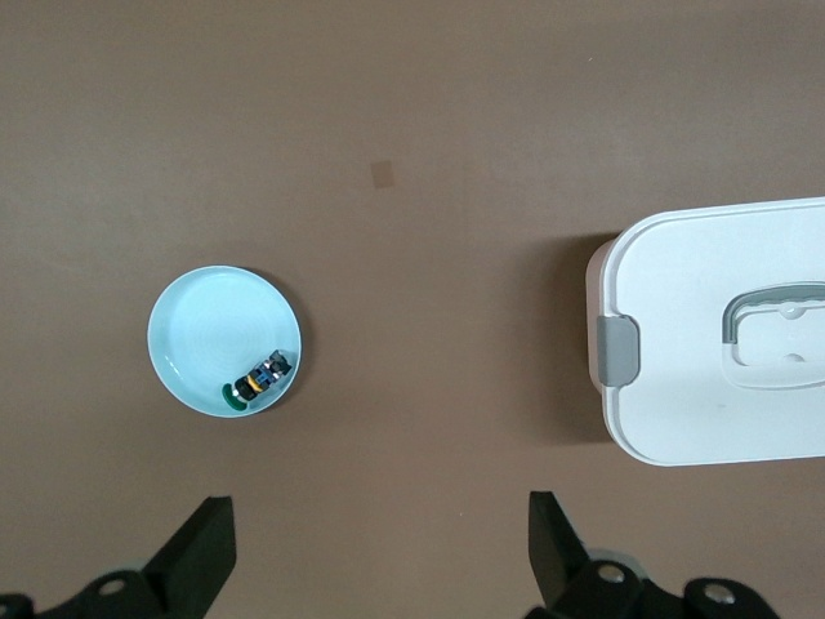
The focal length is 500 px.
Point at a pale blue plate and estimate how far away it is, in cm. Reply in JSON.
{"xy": [205, 323], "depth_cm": 60.4}
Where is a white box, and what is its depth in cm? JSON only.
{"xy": [701, 348], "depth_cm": 44.1}
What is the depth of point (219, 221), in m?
0.589
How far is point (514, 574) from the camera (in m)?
0.650
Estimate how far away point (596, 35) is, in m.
0.549
